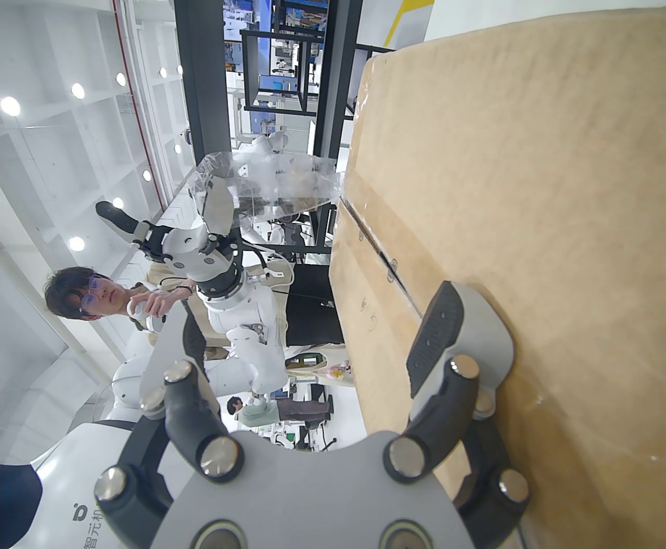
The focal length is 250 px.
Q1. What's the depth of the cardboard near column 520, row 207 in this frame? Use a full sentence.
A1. From the viewpoint of this photo, the cardboard near column 520, row 207 is 3.2 in away.

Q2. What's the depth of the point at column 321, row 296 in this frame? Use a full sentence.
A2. From the viewpoint of this photo, the point at column 321, row 296 is 36.4 in away.

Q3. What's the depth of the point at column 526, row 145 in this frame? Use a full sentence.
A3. From the viewpoint of this photo, the point at column 526, row 145 is 3.1 in away.

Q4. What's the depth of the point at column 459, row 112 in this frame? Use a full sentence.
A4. From the viewpoint of this photo, the point at column 459, row 112 is 4.2 in away.

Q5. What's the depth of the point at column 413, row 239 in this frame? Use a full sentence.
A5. From the viewpoint of this photo, the point at column 413, row 239 is 5.7 in away.

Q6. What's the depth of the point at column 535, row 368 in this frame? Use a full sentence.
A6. From the viewpoint of this photo, the point at column 535, row 368 is 2.9 in away.

